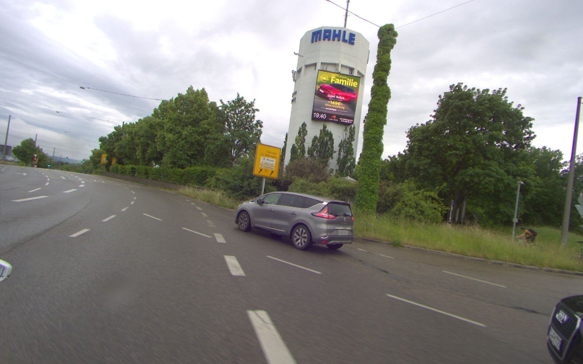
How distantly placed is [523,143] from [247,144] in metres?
26.6

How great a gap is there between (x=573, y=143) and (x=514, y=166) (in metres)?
4.40

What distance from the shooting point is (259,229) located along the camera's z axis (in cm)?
1021

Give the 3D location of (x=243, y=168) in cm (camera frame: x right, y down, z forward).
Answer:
(-328, -139, 2004)

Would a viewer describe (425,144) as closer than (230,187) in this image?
No

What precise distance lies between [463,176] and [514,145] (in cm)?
898

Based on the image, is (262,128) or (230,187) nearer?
(230,187)

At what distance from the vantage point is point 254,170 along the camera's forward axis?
1920cm

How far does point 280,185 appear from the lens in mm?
28336

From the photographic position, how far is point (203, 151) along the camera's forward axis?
3909 cm

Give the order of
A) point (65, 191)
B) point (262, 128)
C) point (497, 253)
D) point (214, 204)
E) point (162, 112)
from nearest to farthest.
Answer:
point (497, 253) < point (65, 191) < point (214, 204) < point (262, 128) < point (162, 112)

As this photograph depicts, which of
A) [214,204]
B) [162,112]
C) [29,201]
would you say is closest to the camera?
[29,201]

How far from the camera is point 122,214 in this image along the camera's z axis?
1056 cm

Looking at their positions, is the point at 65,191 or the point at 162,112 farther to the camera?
the point at 162,112

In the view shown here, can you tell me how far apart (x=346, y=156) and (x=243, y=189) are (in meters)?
37.8

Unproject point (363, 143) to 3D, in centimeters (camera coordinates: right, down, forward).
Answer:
(429, -274, 1808)

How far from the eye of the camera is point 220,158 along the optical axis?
116 ft

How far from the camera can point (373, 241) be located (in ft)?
44.7

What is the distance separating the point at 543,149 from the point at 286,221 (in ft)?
161

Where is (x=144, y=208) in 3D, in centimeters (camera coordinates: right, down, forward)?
(-673, 80, 1366)

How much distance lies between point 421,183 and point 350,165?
27.9m

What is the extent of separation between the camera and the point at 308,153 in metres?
54.7

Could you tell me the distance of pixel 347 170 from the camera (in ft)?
180
